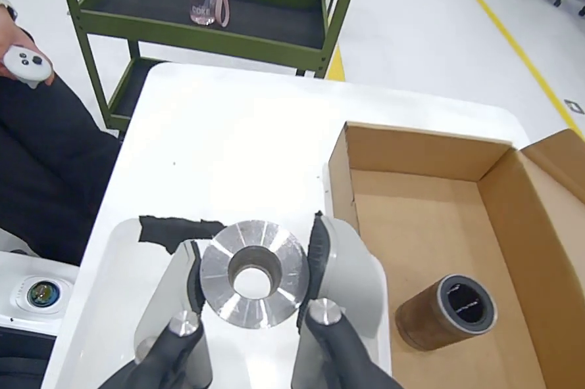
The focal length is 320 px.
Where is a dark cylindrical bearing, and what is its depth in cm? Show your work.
Location: (430, 324)
Edges: (401, 336), (488, 293)
Size in the image = sqrt((488 - 401)^2 + (336 - 293)^2) = 97 px
True size: about 8.3 cm
Depth = focal length * true size / size in the image = 320 * 8.3 / 97 = 27.4 cm
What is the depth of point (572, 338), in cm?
26.9
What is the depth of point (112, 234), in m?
0.217
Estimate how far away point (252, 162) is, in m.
0.391
